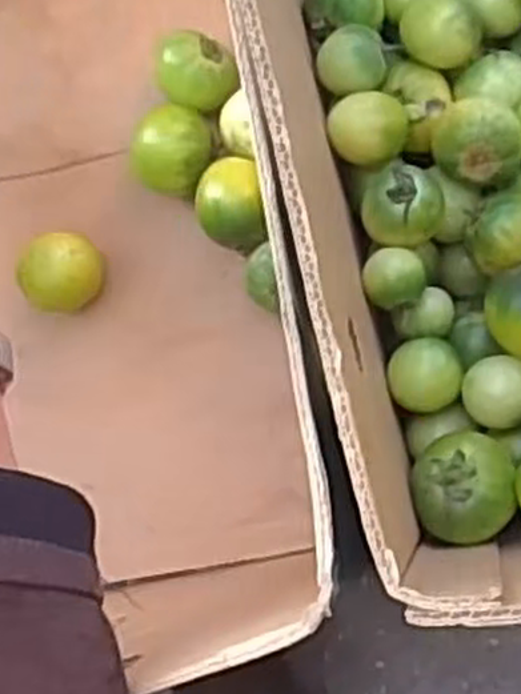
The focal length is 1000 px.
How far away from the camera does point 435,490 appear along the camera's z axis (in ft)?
1.400

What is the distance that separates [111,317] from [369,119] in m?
0.192

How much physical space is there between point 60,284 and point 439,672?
28.8 cm

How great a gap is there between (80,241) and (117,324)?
50mm

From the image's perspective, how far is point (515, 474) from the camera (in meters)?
0.421

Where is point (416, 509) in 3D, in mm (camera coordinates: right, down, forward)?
(68, 71, 435)

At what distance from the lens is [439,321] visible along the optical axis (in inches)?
18.42

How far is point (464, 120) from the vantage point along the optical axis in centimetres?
44.8

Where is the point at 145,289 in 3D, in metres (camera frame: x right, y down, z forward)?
(-0.063, -0.032, 0.570)

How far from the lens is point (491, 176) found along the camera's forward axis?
1.499 ft

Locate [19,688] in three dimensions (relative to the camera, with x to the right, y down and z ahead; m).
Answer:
(-0.073, 0.104, 0.317)

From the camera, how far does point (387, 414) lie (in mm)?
454

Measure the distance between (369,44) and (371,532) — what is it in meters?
0.254

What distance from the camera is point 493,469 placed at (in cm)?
42.1

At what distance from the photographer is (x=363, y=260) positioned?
0.464 meters

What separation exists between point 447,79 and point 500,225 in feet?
0.286

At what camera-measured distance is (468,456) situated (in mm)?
425

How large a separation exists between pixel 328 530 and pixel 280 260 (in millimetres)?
93
